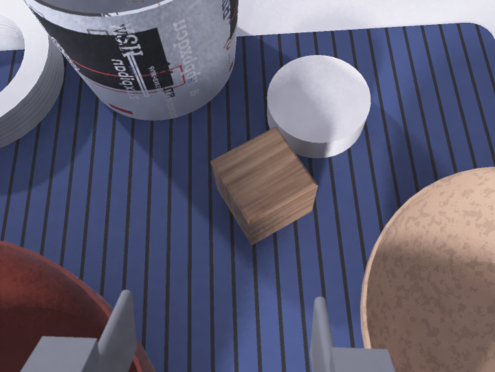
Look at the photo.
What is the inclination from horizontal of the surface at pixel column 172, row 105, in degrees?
84
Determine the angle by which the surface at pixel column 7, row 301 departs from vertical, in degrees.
23
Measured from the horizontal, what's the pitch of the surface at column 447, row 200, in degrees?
58
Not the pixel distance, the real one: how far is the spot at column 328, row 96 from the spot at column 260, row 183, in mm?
74
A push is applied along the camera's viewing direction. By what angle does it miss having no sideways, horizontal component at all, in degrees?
23
